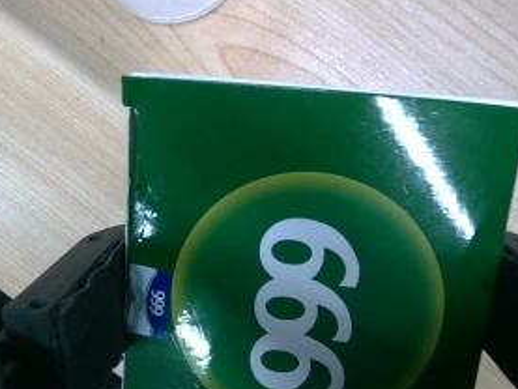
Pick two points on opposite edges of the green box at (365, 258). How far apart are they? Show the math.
True span ≈ 6.7 cm
Edges: (128, 257), (499, 260)
Span in pixels = √((499 - 128)² + (260 - 257)²) = 371 px
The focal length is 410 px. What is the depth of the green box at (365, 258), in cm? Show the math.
Distance from the camera = focal length × true span / span in pixels = 410 × 6.7 / 371 = 7.4 cm
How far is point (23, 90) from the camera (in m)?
0.155
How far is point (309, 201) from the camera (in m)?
0.071
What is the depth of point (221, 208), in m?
0.072
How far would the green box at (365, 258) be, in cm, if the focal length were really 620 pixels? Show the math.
Distance from the camera = focal length × true span / span in pixels = 620 × 6.7 / 371 = 11.2 cm
